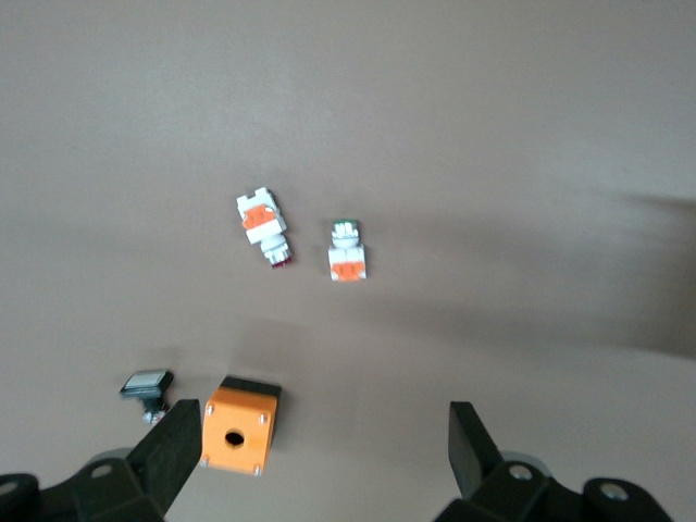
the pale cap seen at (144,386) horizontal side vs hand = left
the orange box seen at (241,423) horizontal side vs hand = left
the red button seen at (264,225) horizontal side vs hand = left
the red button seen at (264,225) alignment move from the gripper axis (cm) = left: 8 / up: 8
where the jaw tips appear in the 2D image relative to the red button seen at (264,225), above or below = below
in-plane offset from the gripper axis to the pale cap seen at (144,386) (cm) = left: 23 / down: 11
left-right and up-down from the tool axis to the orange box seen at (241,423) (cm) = left: 11 / down: 13
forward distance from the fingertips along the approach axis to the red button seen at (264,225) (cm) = 28
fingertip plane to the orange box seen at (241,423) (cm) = 28
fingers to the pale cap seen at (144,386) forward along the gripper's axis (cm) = 31
